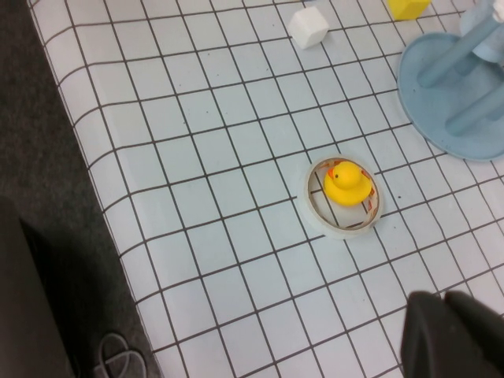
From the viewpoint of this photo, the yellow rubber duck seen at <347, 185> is 48 centimetres away.
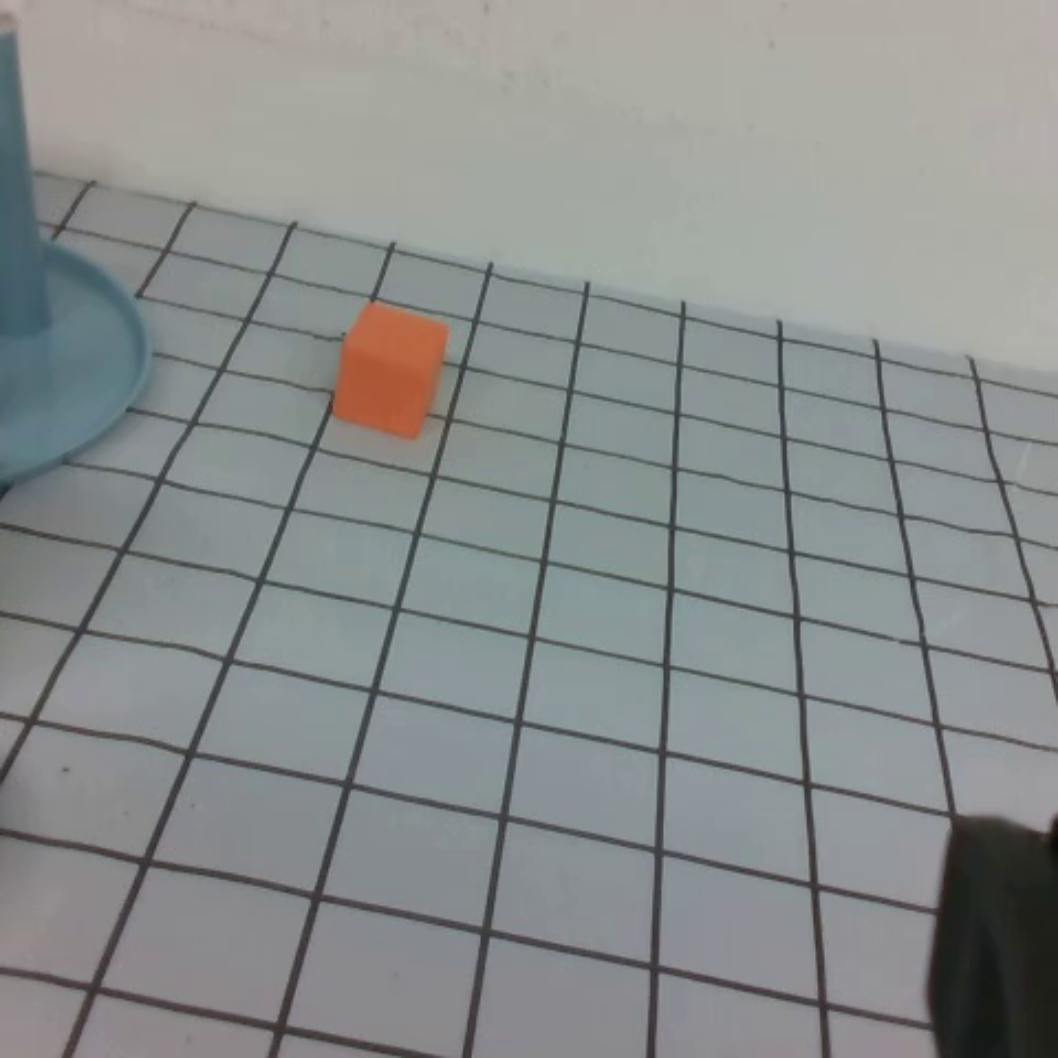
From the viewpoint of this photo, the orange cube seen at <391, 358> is 51 centimetres away.
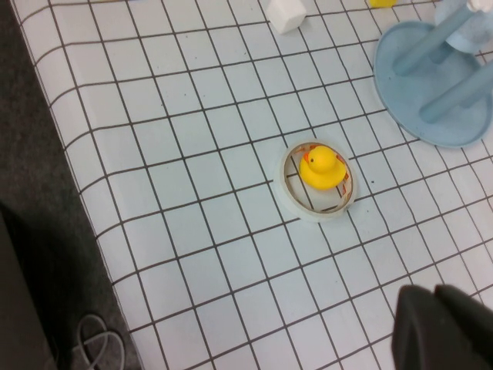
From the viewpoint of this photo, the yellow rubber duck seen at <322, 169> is 48 centimetres away.
